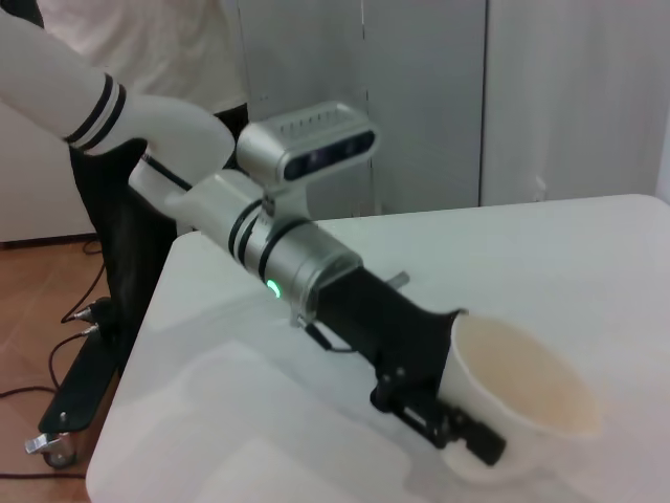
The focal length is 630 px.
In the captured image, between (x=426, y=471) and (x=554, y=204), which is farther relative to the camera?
(x=554, y=204)

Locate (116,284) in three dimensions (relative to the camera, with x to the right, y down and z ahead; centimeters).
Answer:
(-46.5, 6.5, 131.5)

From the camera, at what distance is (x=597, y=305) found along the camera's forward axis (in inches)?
23.28

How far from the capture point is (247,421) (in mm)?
473

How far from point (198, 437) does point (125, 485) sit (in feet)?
0.190

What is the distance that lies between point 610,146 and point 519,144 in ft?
1.429

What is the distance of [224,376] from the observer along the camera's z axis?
1.701ft

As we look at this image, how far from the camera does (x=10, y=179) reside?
84.24 inches

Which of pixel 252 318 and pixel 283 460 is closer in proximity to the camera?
pixel 283 460

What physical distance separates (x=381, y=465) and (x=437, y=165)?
1376 mm

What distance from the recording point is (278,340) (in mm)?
558

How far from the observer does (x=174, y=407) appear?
491 mm

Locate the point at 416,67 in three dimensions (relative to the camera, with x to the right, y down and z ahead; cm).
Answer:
(18.6, -46.6, 159.7)

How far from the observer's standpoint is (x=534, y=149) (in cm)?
129.2

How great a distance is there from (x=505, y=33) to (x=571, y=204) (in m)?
0.752

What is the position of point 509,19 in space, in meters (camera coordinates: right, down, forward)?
(0.353, -0.494, 1.352)

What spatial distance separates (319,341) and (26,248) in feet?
7.030

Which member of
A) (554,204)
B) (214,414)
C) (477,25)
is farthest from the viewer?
(477,25)

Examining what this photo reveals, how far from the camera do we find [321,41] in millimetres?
1583

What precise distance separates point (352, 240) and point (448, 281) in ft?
0.436

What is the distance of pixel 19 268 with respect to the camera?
2237mm

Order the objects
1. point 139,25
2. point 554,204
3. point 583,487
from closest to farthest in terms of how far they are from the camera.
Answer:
point 583,487 → point 554,204 → point 139,25

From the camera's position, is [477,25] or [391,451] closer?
[391,451]
